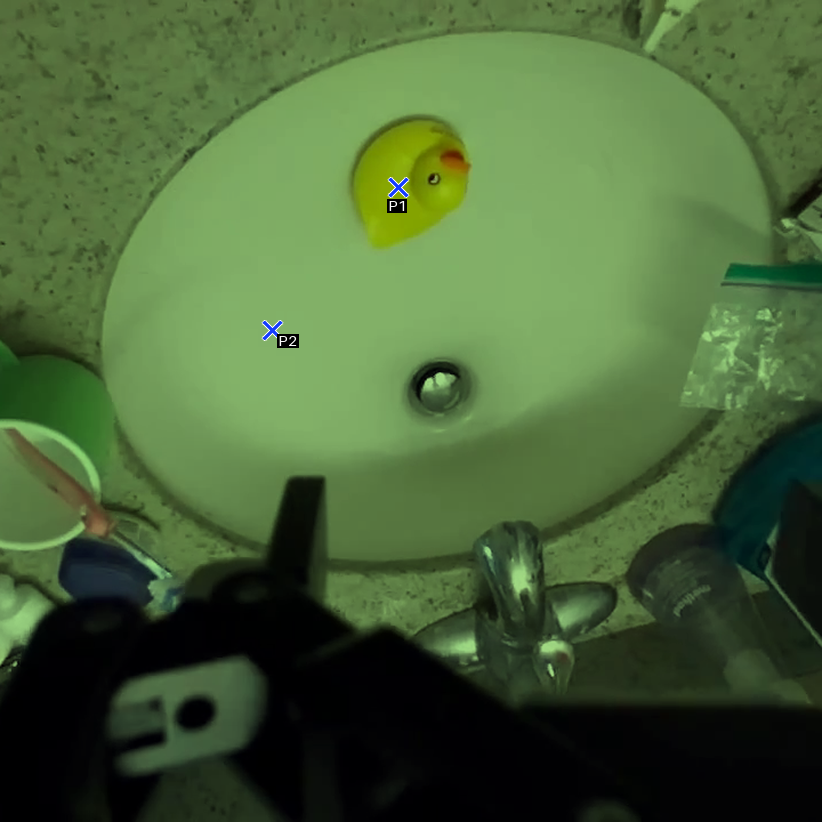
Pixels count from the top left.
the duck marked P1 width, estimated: 6.7 cm
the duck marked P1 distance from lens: 46.9 cm
